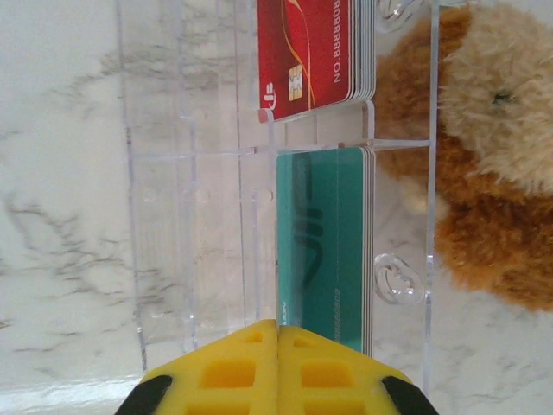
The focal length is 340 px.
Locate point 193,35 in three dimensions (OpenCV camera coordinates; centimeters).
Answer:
(-4.2, -9.0, 17.4)

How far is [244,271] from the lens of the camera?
0.194 meters

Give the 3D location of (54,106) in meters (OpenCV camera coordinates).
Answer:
(-0.105, -0.049, 0.159)

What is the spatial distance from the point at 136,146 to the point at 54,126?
38 mm

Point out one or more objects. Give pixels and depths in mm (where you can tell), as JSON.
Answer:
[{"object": "teal credit card", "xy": [322, 241], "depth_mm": 91}, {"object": "red credit card", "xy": [314, 53]}]

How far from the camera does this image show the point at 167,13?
16.9 centimetres

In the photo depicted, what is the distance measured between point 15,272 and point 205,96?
0.126 m

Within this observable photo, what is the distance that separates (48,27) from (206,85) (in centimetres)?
7.4

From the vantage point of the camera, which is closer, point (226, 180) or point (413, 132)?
point (413, 132)

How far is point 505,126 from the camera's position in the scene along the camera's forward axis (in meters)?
0.135

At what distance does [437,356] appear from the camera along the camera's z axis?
24.4 cm

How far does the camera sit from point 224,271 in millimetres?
191

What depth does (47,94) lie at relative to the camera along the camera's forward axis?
158mm

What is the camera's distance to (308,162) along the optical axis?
93 millimetres

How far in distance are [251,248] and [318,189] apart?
11.0 centimetres

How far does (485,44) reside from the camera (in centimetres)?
13.4

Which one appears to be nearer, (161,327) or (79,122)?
(79,122)

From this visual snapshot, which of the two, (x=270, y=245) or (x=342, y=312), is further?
(x=270, y=245)
